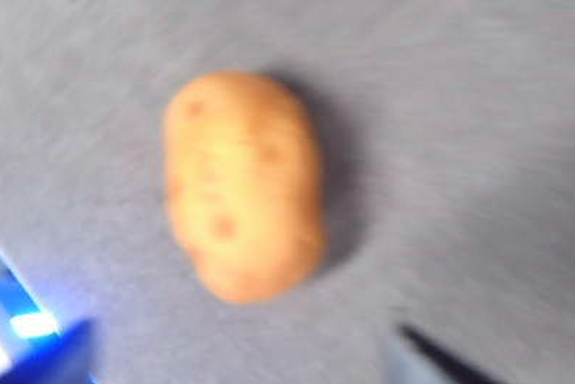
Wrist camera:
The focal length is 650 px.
**Question:** How much more must the gripper move forward for its fingers to be level with the potato?
A. 7.5 cm
B. 12.4 cm
**Answer:** B.

**Question:** Sideways, where's the potato compared to the fingertips?
**Answer:** 0.3 cm left

